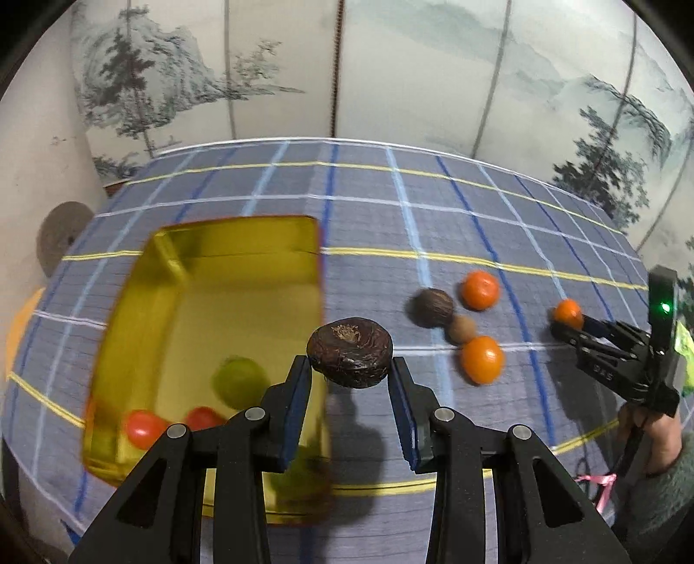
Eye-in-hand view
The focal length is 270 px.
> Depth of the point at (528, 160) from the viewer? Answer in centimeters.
71 centimeters.
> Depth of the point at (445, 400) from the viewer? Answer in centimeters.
19 centimeters.
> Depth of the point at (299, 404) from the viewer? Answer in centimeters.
9 centimeters.
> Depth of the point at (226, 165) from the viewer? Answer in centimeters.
40 centimeters.
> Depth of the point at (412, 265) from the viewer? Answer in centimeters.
27 centimeters.
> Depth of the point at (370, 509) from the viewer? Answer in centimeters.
13 centimeters.
